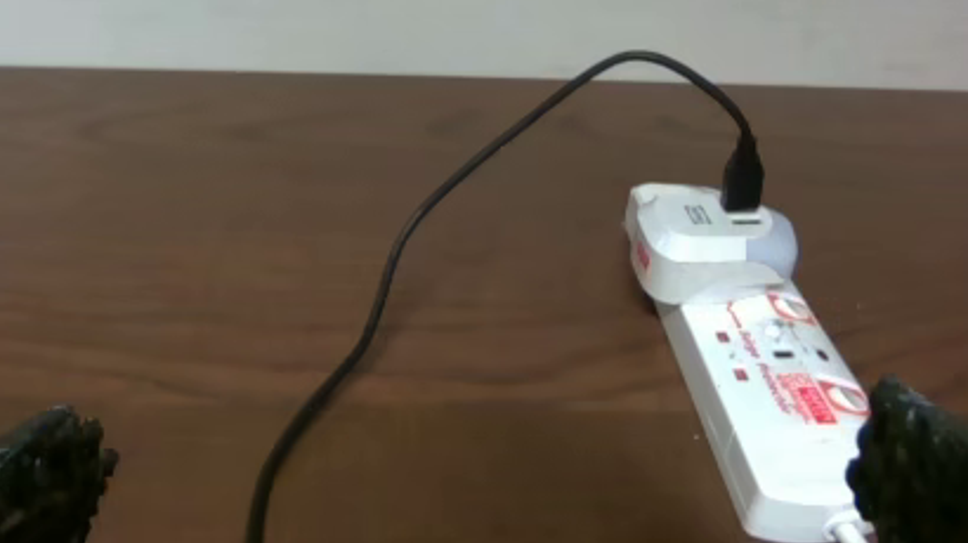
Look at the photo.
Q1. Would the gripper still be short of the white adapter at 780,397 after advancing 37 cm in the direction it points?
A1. No.

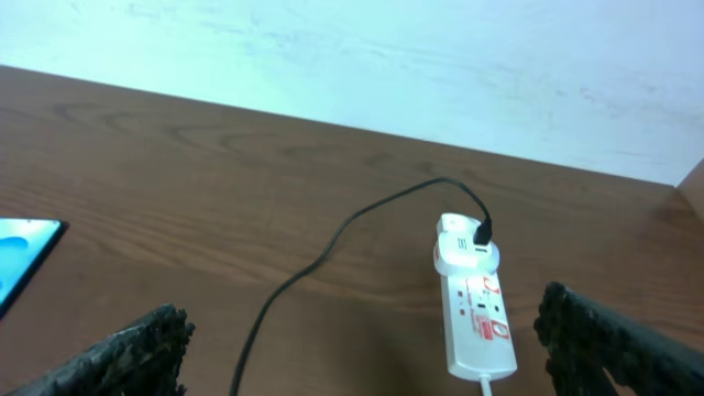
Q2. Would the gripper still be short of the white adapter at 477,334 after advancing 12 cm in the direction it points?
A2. Yes.

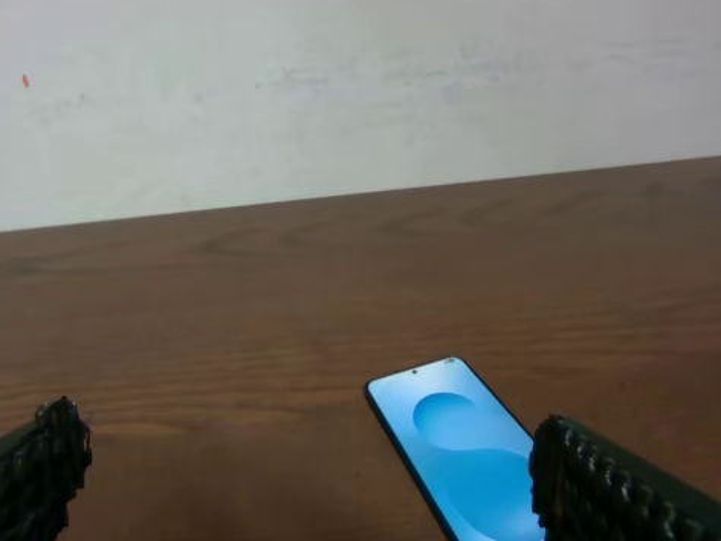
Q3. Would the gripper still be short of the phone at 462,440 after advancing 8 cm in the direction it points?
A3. Yes.

